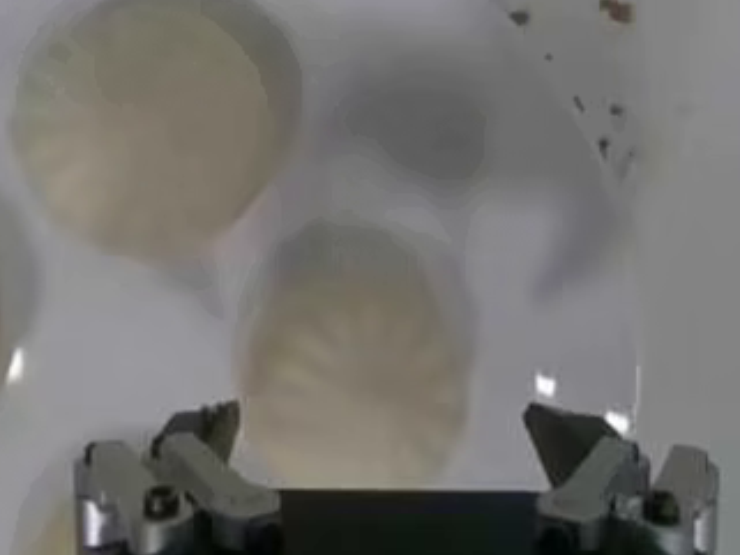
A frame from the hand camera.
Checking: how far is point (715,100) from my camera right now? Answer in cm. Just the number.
30.8
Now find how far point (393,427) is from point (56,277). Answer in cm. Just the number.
12.9
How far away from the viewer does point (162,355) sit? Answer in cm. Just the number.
26.1
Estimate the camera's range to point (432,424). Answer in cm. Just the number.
28.6
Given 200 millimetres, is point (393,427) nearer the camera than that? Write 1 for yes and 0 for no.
0
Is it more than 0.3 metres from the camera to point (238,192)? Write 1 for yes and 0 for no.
0
